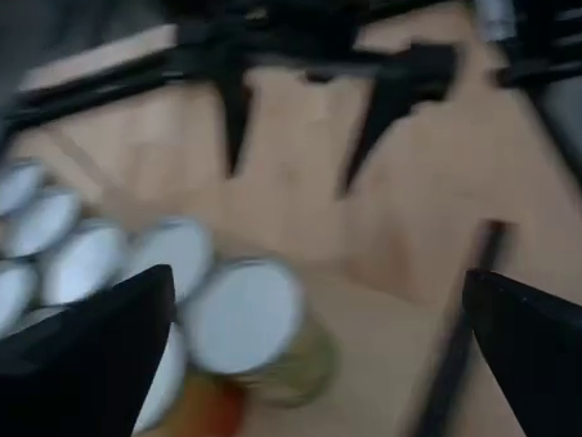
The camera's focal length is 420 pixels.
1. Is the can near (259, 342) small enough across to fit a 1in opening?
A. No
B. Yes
A. No
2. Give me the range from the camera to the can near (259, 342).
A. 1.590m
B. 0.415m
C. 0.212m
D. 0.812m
C. 0.212m
